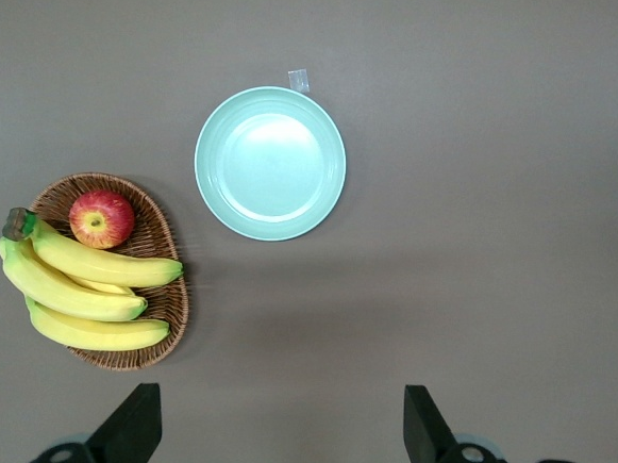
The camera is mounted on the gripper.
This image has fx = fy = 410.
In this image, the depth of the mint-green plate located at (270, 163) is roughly 552 millimetres.
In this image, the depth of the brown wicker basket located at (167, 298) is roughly 578 millimetres.
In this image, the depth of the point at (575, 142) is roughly 545 millimetres.
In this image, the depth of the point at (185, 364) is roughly 607 millimetres.
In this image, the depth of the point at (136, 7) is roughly 533 millimetres.
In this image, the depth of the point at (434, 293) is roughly 580 millimetres.
